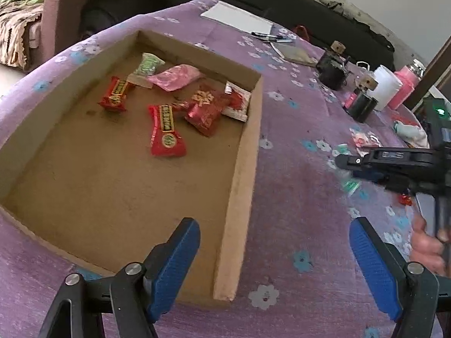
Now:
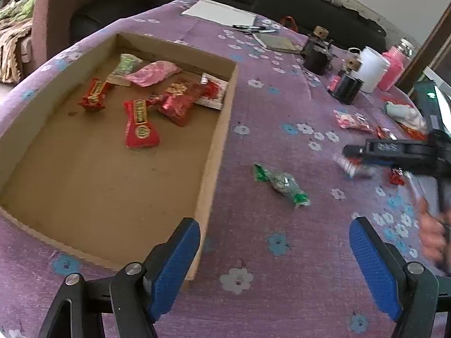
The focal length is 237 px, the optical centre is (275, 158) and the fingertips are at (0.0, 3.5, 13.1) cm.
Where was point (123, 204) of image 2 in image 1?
[149, 217]
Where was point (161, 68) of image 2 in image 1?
[185, 73]
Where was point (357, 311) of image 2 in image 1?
[369, 324]
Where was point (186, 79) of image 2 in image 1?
[210, 87]
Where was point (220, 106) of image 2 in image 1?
[245, 118]
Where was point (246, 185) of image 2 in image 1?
[271, 201]
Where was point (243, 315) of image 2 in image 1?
[270, 330]
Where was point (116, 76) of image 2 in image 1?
[138, 76]
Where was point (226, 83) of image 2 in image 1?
[249, 94]
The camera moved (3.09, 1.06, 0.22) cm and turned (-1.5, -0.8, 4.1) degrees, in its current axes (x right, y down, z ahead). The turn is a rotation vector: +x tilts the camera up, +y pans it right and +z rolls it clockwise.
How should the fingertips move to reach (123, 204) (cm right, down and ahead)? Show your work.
Same point in image 1: (149, 217)
Lens distortion: too large to triangulate
Depth by eye ≈ 15.8 cm
Right of the camera ≈ -12.1 cm
Down from the camera ≈ 3.7 cm
From the fingertips = (right, down, depth) − fingertips = (-12.1, 3.7, 15.8) − (0.0, 3.5, 13.1) = (-12.1, 0.2, 2.7) cm
Would the fingertips close on that exact spot? no
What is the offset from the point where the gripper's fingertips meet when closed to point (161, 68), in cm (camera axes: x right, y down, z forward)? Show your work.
Same point in image 1: (185, 73)
Lens distortion: too large to triangulate
Depth by eye ≈ 26.3 cm
Right of the camera ≈ -14.6 cm
Down from the camera ≈ -11.5 cm
From the fingertips = (right, down, depth) − fingertips = (-14.6, -11.5, 26.3) − (0.0, 3.5, 13.1) = (-14.6, -15.0, 13.2) cm
Would the fingertips close on that exact spot? no
